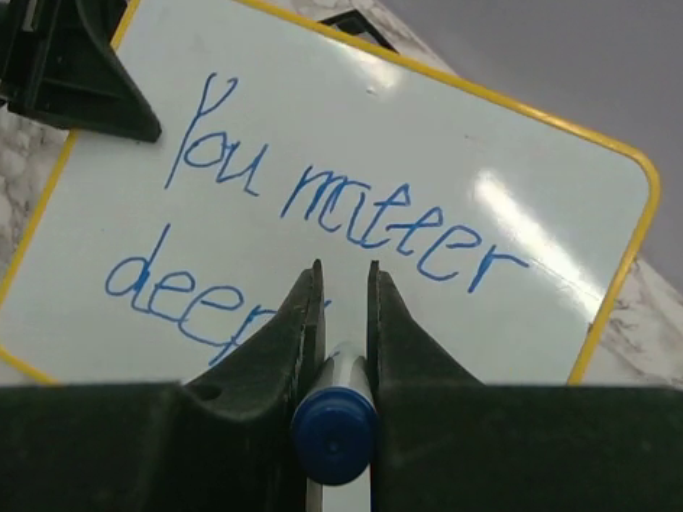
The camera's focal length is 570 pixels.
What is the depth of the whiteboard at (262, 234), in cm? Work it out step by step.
Physical size ≈ 34.7 cm
Endpoints: (61, 156), (587, 360)
Apparent size = √((587 - 61)² + (360 - 156)²) = 564 px
Depth = focal length · physical size / apparent size = 570 · 34.7 / 564 = 35.1 cm
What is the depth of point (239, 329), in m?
0.341
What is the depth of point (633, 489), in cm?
3.5
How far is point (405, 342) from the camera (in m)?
0.095
